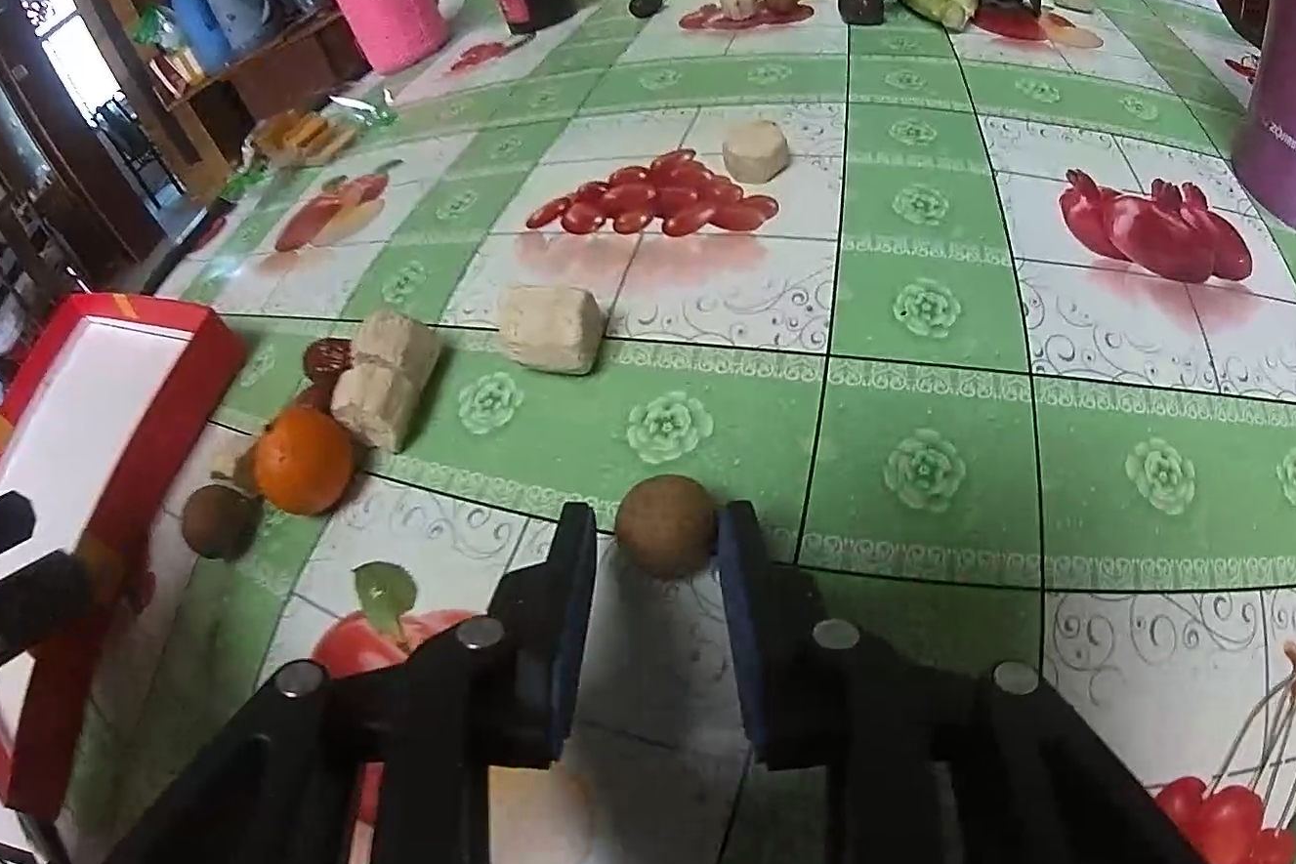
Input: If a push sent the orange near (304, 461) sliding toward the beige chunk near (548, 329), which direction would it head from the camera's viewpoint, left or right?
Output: right
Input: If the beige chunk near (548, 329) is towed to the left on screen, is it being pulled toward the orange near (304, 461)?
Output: yes
